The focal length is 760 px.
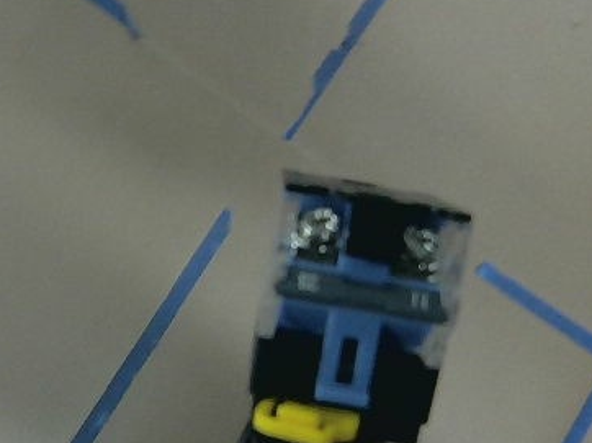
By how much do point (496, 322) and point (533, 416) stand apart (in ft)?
0.188

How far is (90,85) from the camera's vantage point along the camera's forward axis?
0.419 m

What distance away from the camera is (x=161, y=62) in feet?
1.403

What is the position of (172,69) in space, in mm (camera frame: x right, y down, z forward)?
(-70, -86, 429)

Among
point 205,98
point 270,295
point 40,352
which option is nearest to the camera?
point 270,295

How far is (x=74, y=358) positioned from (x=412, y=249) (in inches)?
12.79

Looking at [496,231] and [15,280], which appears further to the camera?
[496,231]

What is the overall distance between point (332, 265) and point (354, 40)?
0.349m

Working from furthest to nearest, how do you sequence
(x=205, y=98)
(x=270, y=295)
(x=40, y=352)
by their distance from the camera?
1. (x=205, y=98)
2. (x=40, y=352)
3. (x=270, y=295)

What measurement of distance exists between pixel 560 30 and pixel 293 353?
0.408 m

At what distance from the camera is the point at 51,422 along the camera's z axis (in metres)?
0.400

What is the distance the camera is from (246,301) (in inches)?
16.71

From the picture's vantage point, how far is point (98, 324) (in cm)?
40.9

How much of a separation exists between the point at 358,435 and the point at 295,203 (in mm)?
39

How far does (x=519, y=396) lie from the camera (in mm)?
447

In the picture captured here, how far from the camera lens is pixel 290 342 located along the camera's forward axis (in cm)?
12.0

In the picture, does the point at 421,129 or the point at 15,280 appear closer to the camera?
the point at 15,280

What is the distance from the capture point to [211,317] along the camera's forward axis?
1.378 feet

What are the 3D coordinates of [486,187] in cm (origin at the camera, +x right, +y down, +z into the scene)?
(11.0, -2.0, 45.5)

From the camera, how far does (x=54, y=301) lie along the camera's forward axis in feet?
1.331

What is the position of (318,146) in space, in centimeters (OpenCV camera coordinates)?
(1.2, -4.3, 44.0)

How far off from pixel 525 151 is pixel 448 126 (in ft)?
0.158

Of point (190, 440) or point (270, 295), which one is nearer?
point (270, 295)
